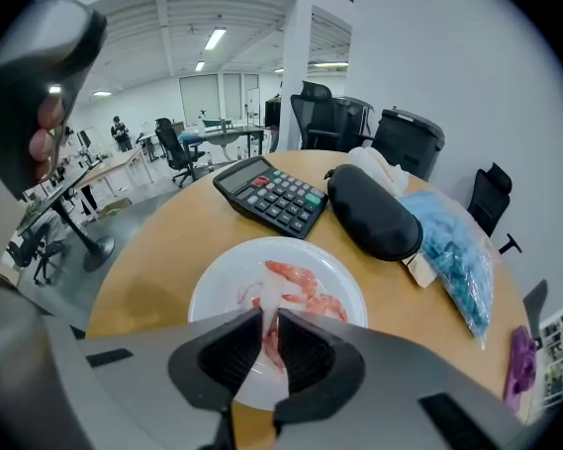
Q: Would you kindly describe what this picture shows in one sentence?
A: A gripper reaches over a round wooden table holding a white plate of pinkish-orange shrimp-like items, a calculator, a black case and a plastic bag with blue contents, with an office full of desks and chairs behind.
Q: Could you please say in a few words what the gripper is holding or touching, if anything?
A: Apparently a pale pinkish shrimp-like item
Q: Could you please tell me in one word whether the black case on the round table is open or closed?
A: Closed
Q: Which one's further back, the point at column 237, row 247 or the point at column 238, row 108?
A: the point at column 238, row 108
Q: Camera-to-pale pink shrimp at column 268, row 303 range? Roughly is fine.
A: about 0.12 m
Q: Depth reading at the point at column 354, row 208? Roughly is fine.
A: about 0.17 m
